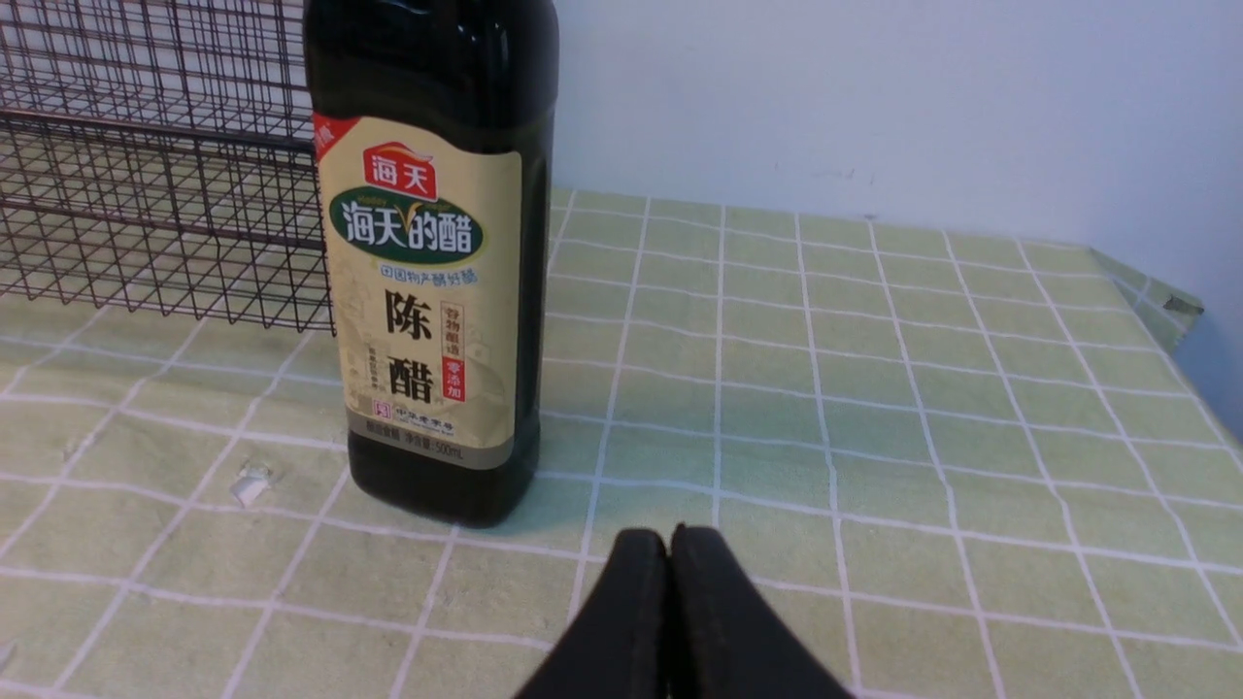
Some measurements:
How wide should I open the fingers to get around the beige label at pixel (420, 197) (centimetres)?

6.3 centimetres.

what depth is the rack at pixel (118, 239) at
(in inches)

18.9 inches.

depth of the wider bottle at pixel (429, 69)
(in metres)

0.233 metres.

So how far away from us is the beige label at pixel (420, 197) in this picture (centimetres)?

25.7 centimetres.

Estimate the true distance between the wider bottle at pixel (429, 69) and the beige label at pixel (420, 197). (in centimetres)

3.9 centimetres.

